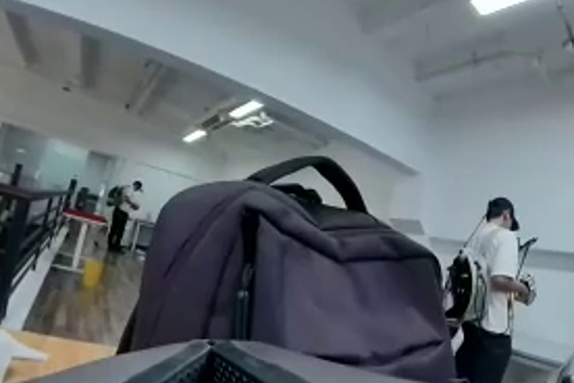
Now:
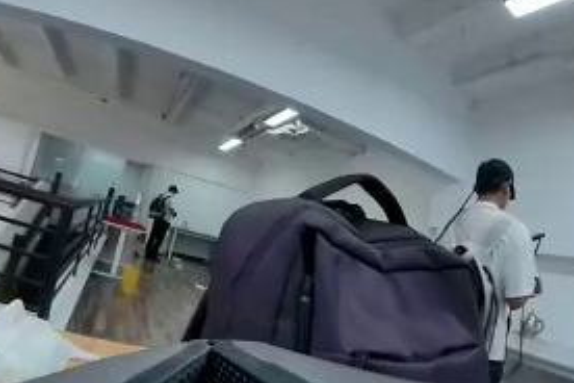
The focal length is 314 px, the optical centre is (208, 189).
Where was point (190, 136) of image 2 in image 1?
[154, 127]
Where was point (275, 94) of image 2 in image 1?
[241, 86]
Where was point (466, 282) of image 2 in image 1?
[430, 272]
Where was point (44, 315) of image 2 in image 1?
[1, 312]
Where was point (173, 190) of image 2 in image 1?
[138, 183]
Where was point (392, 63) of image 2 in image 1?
[357, 58]
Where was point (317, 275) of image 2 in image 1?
[258, 265]
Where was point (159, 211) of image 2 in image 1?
[116, 201]
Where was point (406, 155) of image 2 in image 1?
[369, 148]
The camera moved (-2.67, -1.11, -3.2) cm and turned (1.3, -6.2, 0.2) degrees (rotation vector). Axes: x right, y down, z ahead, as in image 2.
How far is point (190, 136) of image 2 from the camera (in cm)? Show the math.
Match in image 1: (154, 127)
Lens distortion: small
With the camera's turn undone = (154, 127) rotated by (-1.3, 6.2, -0.2) degrees = (188, 135)
Parallax in x = 188 - 190 = -2 px, too small to triangulate
Depth ≈ 529.9 cm
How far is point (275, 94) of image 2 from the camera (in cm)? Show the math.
Match in image 1: (241, 86)
Lens distortion: small
With the camera's turn undone = (241, 86) rotated by (-1.3, 6.2, -0.2) degrees = (275, 92)
Parallax in y = 92 - 94 = -2 px, too small to triangulate
Depth ≈ 235.9 cm
